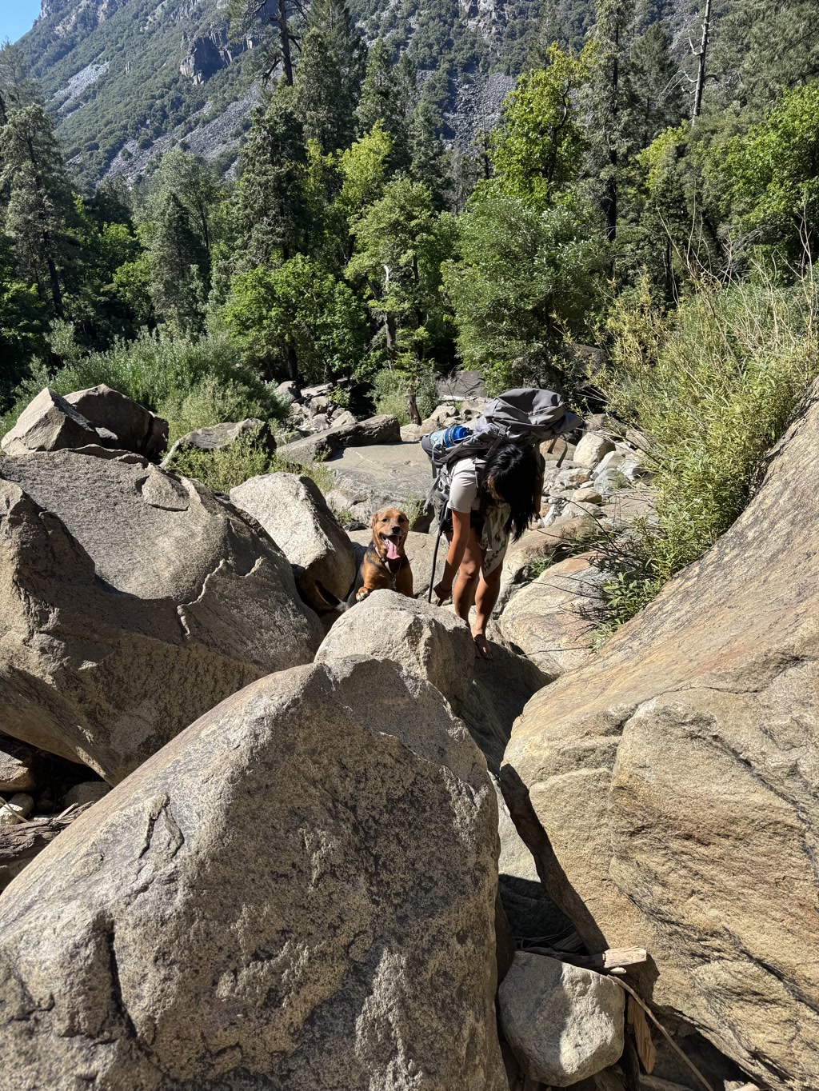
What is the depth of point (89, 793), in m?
3.406
